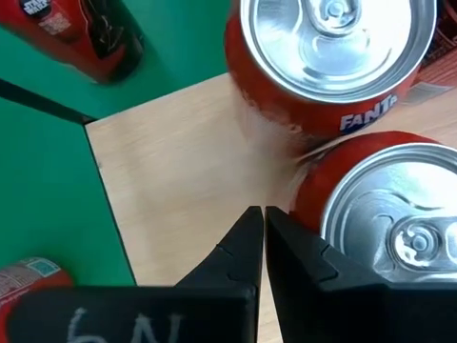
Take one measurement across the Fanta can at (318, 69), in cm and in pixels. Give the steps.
Physical size ≈ 5.4 cm
Edge pixels: (228, 69), (415, 69)
Apparent size = 415 − 228 = 187 px
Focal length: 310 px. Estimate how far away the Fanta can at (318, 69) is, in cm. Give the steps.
Distance = focal length × physical size ÷ apparent size = 310 × 5.4 ÷ 187 = 9.0 cm
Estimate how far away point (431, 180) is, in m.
0.089
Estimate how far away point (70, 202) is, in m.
0.251
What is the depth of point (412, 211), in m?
0.088
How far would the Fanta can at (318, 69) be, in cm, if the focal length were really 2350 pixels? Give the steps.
Distance = focal length × physical size ÷ apparent size = 2350 × 5.4 ÷ 187 = 67.9 cm
